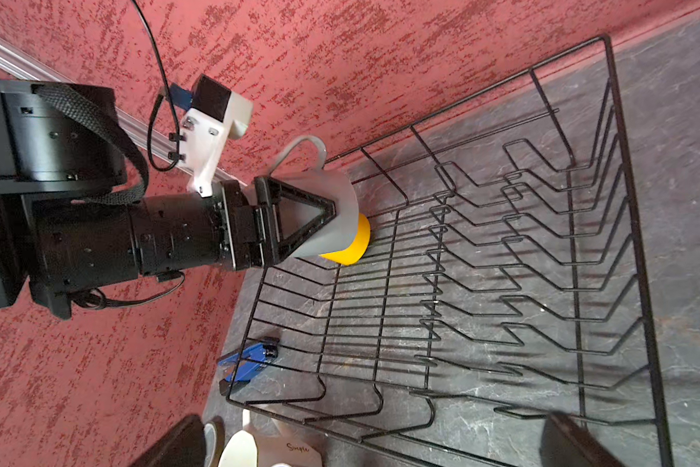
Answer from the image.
1. What's the horizontal offset of the mug at (269, 452) from the tool tip in this view? Use mm.
109 mm left
2. What's the horizontal offset of the rack at (484, 324) from the tool tip in this view? Use mm.
132 mm right
3. How far past the fingertips, in the pointing direction, is the rack at (484, 324)? Use mm.
roughly 237 mm
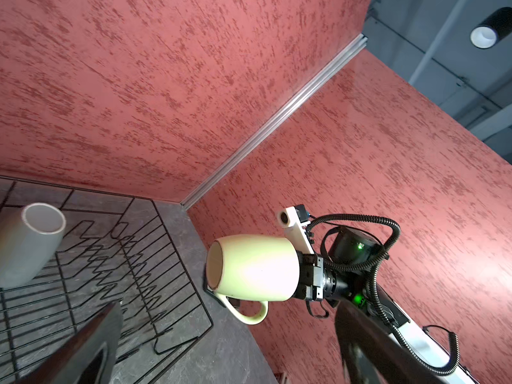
4. What's the horizontal offset of the mug at (253, 263) from the tool tip in this view? Use mm.
32 mm right
5. What's the horizontal offset of the grey cup at (14, 252) from the tool tip in this view? Use mm.
278 mm left
6. How far past the fingertips, in the pointing direction, is the grey cup at (14, 252)? Use mm.
roughly 161 mm
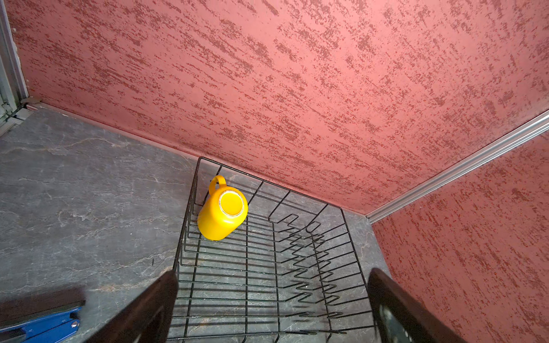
7. What's the horizontal offset of the yellow mug at (224, 212) from the tool tip in this view? Use mm.
86 mm left
8. What's the horizontal offset of the rack at (273, 283) from the tool tip in this view? Use mm.
6 mm right
9. How far past the fingertips, in the pointing direction, is the rack at (273, 283)? Use mm.
roughly 239 mm
